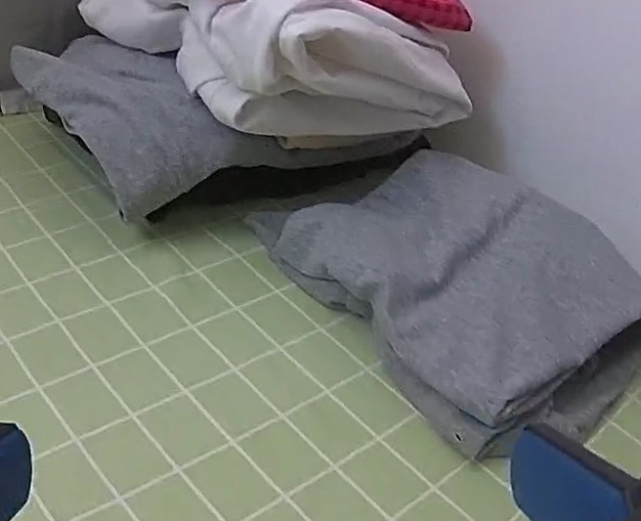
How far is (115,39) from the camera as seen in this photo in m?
0.612

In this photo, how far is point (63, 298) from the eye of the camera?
0.480 meters

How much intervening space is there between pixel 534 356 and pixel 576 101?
31.4 centimetres

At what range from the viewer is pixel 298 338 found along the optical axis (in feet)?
1.641

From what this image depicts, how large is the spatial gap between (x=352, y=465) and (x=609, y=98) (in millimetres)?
426

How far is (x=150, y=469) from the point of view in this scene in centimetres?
38.0

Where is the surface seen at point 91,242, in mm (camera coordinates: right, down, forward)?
(-177, -13, 540)

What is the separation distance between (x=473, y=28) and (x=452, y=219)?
26.4 cm

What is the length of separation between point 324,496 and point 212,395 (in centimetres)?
9.7

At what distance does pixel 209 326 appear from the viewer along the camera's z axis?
19.35 inches

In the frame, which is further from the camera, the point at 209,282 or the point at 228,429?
the point at 209,282

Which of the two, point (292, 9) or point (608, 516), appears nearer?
point (608, 516)

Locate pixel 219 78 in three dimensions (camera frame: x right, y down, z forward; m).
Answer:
(-0.077, -0.140, 0.541)

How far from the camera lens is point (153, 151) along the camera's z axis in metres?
0.548

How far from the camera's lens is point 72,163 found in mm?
630

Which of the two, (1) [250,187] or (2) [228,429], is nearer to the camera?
(2) [228,429]

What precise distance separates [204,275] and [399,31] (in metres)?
0.252

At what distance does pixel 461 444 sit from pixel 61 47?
1.848ft

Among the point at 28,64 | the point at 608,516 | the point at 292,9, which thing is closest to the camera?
the point at 608,516

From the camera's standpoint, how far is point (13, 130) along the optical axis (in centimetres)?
66.2

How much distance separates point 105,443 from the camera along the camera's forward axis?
1.272 ft

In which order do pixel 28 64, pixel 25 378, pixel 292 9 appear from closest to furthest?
1. pixel 25 378
2. pixel 292 9
3. pixel 28 64

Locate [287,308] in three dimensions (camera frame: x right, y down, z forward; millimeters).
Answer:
(-24, 35, 525)
